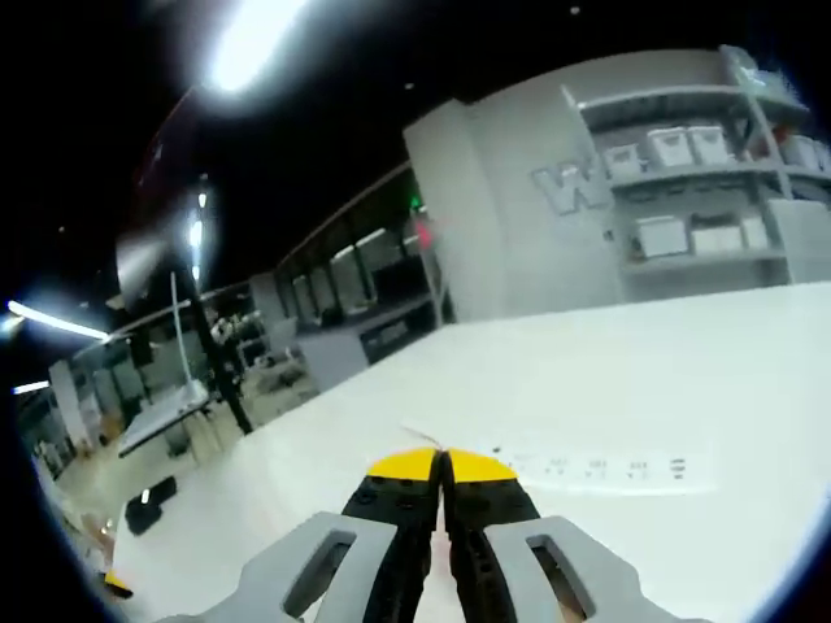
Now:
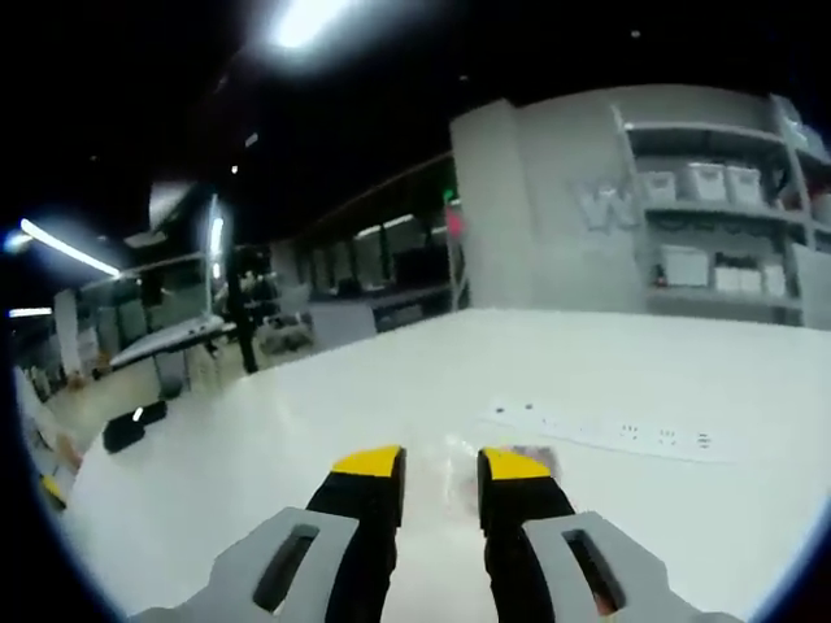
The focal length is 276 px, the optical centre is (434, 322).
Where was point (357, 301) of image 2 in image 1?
[343, 328]
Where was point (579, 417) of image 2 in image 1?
[546, 455]
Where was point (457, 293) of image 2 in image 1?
[439, 303]
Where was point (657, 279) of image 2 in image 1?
[635, 254]
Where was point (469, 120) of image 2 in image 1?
[422, 125]
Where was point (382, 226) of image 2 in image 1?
[355, 245]
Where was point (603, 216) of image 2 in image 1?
[570, 200]
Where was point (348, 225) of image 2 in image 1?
[323, 247]
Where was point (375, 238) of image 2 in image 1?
[351, 258]
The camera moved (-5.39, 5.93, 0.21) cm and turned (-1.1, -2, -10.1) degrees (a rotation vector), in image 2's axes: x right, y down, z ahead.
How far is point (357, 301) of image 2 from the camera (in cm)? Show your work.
In image 1: (343, 328)
Lens distortion: small
Corrected for the turn = (343, 328) rotated by (1.1, 2, 10.1) degrees = (354, 308)
Parallax in y = 308 − 301 = 7 px, too small to triangulate
Estimated depth ≈ 234.0 cm
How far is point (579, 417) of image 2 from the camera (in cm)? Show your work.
In image 1: (546, 455)
Lens distortion: too large to triangulate
Estimated depth ≈ 26.3 cm
